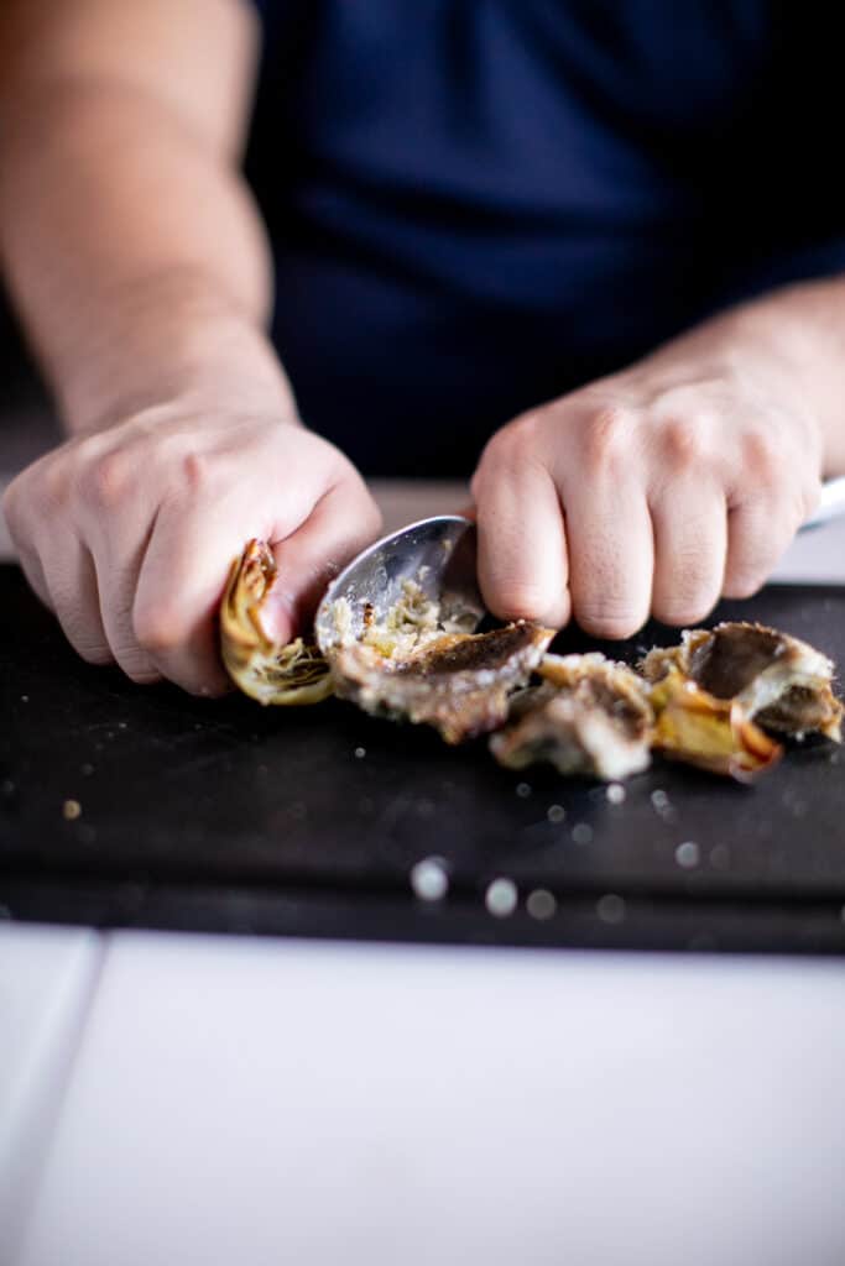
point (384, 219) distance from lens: 58.2 cm
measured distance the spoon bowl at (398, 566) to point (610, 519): 5.4 cm
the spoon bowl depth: 40.0 cm
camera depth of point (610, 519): 38.8 cm
